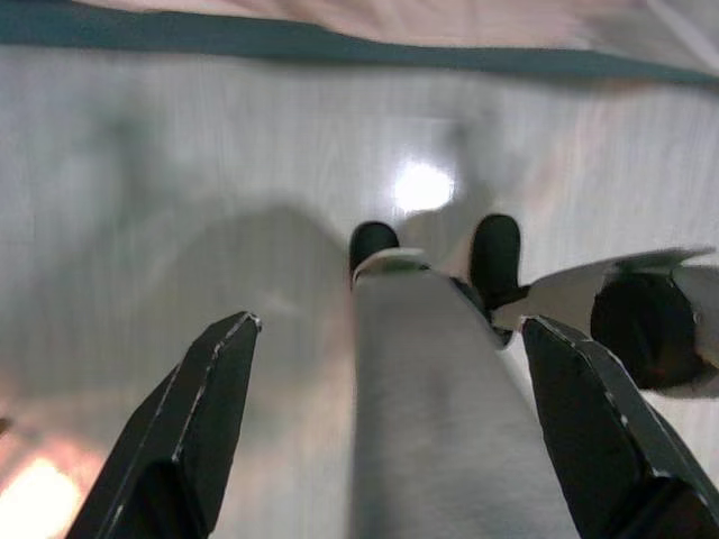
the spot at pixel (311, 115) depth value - 58.4 cm.
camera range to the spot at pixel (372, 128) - 59.1 cm.
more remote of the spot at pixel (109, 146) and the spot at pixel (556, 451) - The spot at pixel (109, 146).
